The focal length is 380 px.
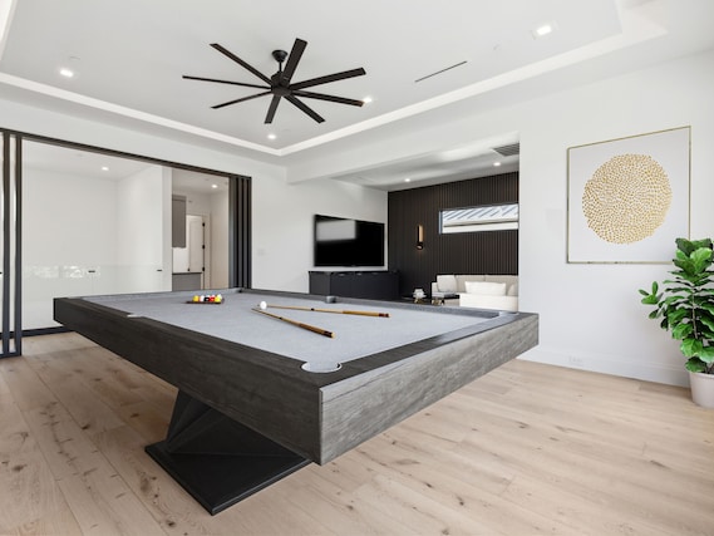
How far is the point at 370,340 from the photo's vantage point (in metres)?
1.33

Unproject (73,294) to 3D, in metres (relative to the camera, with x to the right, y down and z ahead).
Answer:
(-3.79, 0.35, 4.86)

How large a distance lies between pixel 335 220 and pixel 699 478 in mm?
6183

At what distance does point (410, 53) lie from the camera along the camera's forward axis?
3.11 m

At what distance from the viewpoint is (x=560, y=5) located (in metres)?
2.57

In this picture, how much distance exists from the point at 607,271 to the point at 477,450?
238 centimetres

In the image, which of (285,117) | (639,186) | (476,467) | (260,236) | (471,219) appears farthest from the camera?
(471,219)

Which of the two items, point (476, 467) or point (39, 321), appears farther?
point (39, 321)

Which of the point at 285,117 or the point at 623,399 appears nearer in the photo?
the point at 623,399

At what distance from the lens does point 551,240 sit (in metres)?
3.81

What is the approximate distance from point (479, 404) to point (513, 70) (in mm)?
2915

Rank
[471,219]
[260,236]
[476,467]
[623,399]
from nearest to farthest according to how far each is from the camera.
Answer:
[476,467] → [623,399] → [260,236] → [471,219]

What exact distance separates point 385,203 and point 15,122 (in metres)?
6.56

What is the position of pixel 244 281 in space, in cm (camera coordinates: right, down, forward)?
(-177, 22, 578)

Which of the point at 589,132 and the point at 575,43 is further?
the point at 589,132

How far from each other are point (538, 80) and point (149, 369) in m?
3.80

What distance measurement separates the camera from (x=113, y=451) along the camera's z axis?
1.89 meters

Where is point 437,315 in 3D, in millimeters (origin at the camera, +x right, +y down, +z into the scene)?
(414, 248, 1971)

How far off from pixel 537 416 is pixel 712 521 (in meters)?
1.01

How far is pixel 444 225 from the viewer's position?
7910mm

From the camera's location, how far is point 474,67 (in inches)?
132

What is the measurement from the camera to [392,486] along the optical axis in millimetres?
1660

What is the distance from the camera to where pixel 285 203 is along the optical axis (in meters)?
6.47
